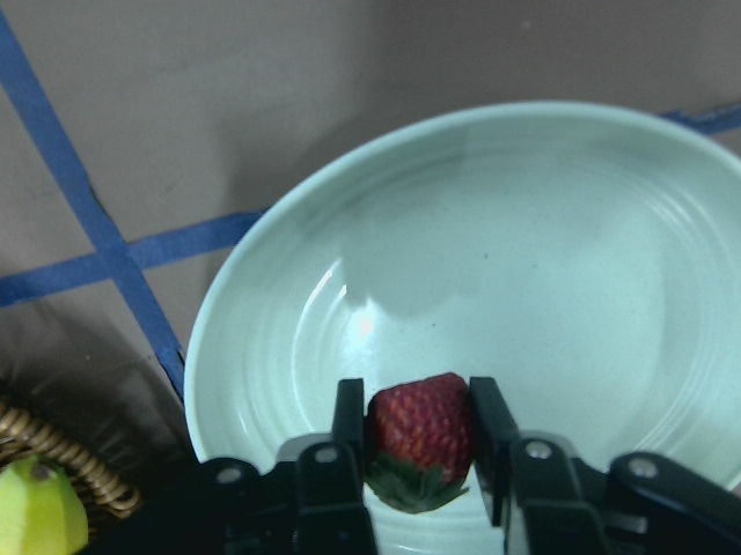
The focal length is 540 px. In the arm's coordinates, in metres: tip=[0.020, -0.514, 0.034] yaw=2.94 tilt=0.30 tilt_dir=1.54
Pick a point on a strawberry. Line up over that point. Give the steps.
Strawberry: pixel (420, 430)
Spot straight below the gripper: (418, 406)
Error right in the picture: about -0.002 m
Error up in the picture: about 0.013 m (measured parallel to the ground, though from here the point appears below the landing spot)
Picture right, in the arm's axes = (cos(yaw), sin(yaw)) = (cos(2.94), sin(2.94)) = (-0.980, 0.200)
Picture up, in the arm's axes = (-sin(yaw), cos(yaw)) = (-0.200, -0.980)
Move = error right * picture right + error up * picture up = -0.002 * (-0.980, 0.200) + 0.013 * (-0.200, -0.980) = (-0.001, -0.013) m
Goal = tip + move = (0.020, -0.514) + (-0.001, -0.013) = (0.019, -0.527) m
Length of the move = sqrt((-0.001)^2 + (-0.013)^2) = 0.013 m
Lined up to begin with (within 0.02 m)? 0.013 < 0.02, so yes
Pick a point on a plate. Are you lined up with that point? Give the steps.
Plate: pixel (544, 248)
Spot straight below the gripper: (418, 406)
Error right in the picture: about 0.041 m
Error up in the picture: about 0.038 m
Picture right, in the arm's axes = (cos(yaw), sin(yaw)) = (cos(2.94), sin(2.94)) = (-0.980, 0.200)
Picture up, in the arm's axes = (-sin(yaw), cos(yaw)) = (-0.200, -0.980)
Move = error right * picture right + error up * picture up = 0.041 * (-0.980, 0.200) + 0.038 * (-0.200, -0.980) = (-0.048, -0.029) m
Goal = tip + move = (0.020, -0.514) + (-0.048, -0.029) = (-0.028, -0.543) m
Length of the move = sqrt((-0.048)^2 + (-0.029)^2) = 0.056 m
Lined up (within 0.02 m)? 0.056 >= 0.02, so no
